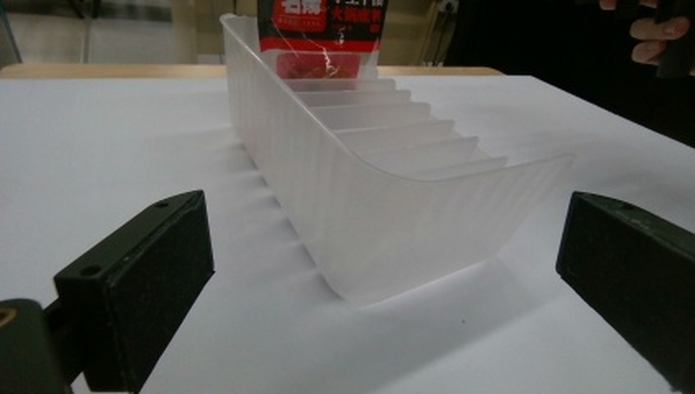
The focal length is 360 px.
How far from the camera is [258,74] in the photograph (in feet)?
0.676

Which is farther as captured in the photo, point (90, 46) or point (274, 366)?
point (90, 46)

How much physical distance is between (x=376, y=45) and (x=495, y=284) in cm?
20.5

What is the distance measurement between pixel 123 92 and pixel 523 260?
377 mm

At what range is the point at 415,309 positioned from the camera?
199 mm

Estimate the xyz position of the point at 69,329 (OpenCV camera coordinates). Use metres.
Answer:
(-0.044, 0.021, 0.056)

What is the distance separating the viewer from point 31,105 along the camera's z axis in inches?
11.42

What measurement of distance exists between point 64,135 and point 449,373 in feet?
1.017

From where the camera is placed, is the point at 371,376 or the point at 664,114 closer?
the point at 371,376

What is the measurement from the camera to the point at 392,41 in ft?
6.035

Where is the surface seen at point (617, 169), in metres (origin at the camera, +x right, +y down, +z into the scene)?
(0.310, -0.031, 0.405)

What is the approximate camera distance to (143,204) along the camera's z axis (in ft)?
0.740

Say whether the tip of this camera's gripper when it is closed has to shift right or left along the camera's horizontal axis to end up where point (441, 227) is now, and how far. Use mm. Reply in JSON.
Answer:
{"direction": "right", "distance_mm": 34}

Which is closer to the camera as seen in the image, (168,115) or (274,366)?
(274,366)

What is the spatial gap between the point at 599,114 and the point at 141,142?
0.632 meters

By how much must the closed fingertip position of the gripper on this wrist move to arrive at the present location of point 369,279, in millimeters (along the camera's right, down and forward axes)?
(1, 33, 62)

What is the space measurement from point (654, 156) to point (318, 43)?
462 millimetres

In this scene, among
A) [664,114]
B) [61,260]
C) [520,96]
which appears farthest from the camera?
[664,114]

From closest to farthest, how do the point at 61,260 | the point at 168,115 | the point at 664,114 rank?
1. the point at 61,260
2. the point at 168,115
3. the point at 664,114

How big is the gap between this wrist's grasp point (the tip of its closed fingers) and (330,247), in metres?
0.069

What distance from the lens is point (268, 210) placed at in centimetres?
24.1

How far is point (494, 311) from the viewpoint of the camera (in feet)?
0.682

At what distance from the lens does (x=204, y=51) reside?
56.66 inches

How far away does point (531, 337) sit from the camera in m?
0.198

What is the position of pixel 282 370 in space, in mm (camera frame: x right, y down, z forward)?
(-29, 77, 159)

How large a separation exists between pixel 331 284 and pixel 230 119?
211mm

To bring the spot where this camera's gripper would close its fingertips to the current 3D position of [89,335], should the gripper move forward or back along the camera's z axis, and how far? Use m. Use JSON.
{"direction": "back", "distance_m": 0.056}
